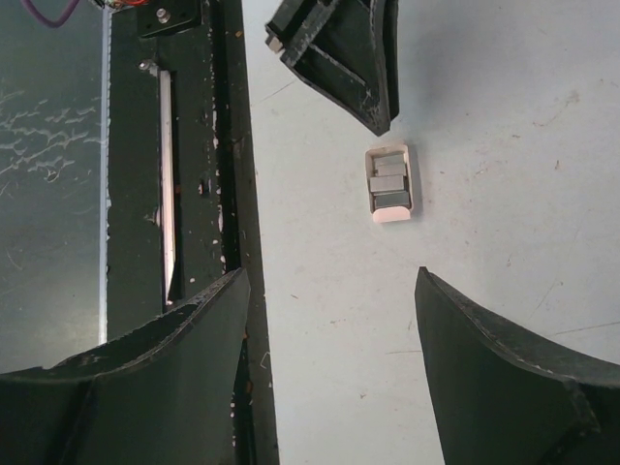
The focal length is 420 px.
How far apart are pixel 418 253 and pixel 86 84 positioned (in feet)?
1.28

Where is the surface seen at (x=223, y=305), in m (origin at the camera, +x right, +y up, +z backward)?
(-0.024, -0.020, -0.117)

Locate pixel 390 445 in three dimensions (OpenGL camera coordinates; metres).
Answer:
(0.059, -0.154, -0.298)

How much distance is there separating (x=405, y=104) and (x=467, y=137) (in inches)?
2.34

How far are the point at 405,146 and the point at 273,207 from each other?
0.12 metres

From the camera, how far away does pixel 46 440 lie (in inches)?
2.02

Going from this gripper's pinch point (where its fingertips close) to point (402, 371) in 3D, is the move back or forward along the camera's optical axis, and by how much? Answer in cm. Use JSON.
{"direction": "forward", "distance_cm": 15.6}

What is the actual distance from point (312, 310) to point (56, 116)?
1.155ft

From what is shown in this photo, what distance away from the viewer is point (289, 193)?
36.4cm

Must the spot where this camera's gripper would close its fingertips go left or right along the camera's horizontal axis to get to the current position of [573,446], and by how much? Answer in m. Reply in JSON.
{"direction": "right", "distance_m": 0.029}

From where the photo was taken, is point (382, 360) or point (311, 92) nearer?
point (382, 360)

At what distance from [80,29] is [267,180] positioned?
0.30 metres

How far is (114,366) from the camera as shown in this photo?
71 mm

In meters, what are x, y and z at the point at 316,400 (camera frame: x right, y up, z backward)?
(0.005, -0.129, -0.320)

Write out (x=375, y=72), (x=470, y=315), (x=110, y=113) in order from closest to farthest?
(x=470, y=315)
(x=375, y=72)
(x=110, y=113)

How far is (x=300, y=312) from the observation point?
1.111 feet

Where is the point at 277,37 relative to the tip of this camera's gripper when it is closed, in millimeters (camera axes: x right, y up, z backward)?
(-27, 139, -113)

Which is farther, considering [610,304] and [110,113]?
[110,113]

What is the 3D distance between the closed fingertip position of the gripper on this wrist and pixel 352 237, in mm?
192

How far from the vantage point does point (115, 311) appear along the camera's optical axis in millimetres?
385

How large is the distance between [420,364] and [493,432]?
0.24m

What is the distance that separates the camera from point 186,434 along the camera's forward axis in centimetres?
8.8

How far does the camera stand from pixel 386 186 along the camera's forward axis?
32.6 centimetres

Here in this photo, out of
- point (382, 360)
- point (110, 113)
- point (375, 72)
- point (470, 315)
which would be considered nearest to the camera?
point (470, 315)

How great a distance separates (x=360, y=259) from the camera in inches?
13.10

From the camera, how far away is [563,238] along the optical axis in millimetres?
291
